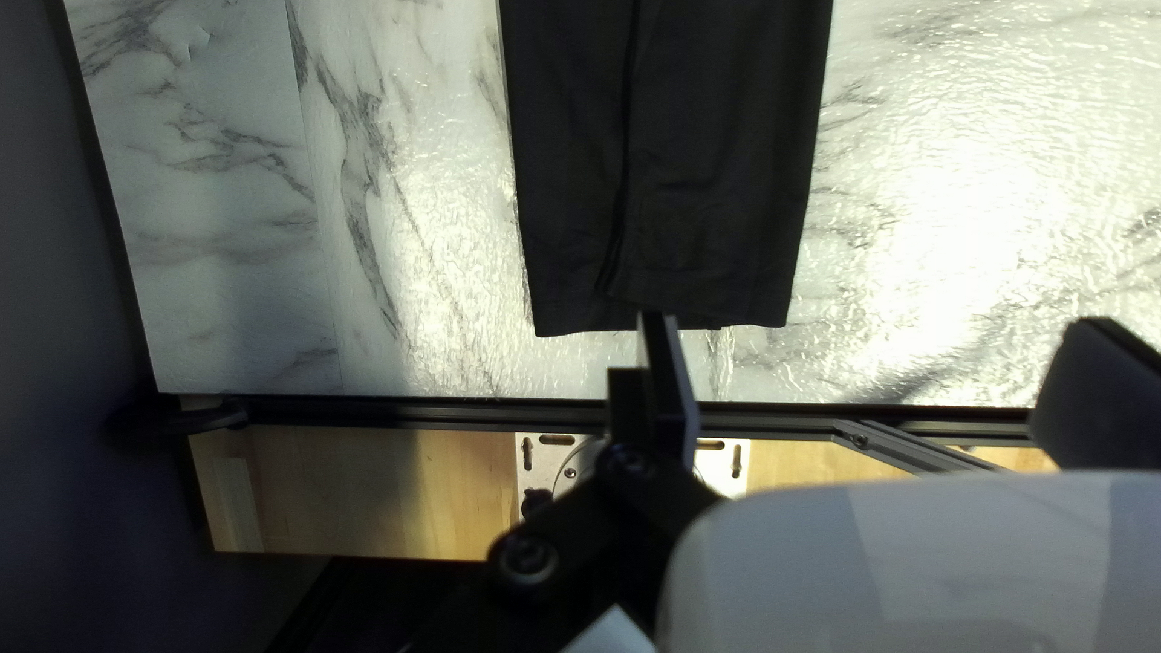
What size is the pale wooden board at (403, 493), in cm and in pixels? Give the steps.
True size ≈ 28.0 cm
Edges: (201, 487), (513, 497)
Size in pixels = sqrt((513 - 201)^2 + (497 - 487)^2) = 312 px
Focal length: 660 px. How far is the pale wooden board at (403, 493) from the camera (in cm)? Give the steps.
Distance = focal length * true size / size in pixels = 660 * 28.0 / 312 = 59.2 cm
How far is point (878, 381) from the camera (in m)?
0.494
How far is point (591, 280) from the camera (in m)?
0.476
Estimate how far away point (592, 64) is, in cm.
43.3
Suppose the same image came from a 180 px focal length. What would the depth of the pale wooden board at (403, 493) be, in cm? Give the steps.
Distance = focal length * true size / size in pixels = 180 * 28.0 / 312 = 16.2 cm
